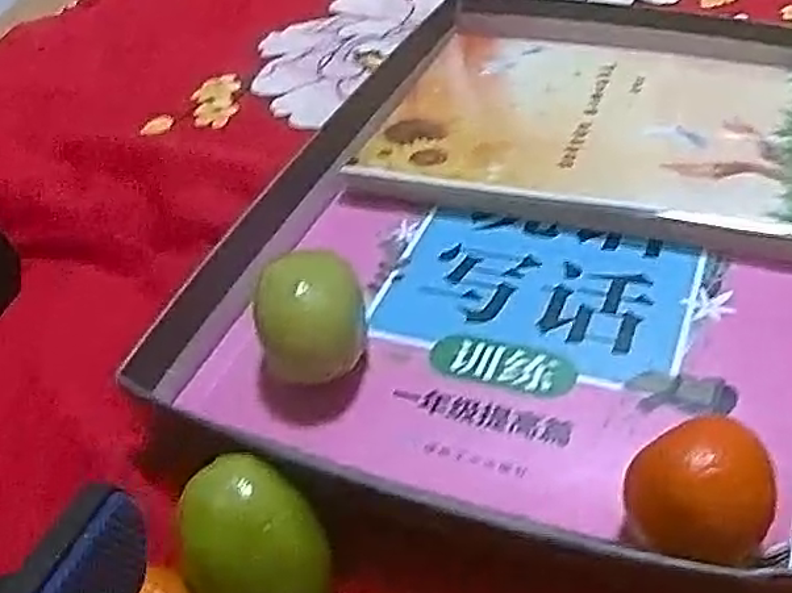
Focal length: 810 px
If this photo were flipped left to right, would the small orange located at (699,491) appear to the left or right of the green apple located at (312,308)?

left

To crop away whatever lies beyond the green apple, on the side opposite the small orange located at (699,491), which edge of the image would you trim, right or left?

left

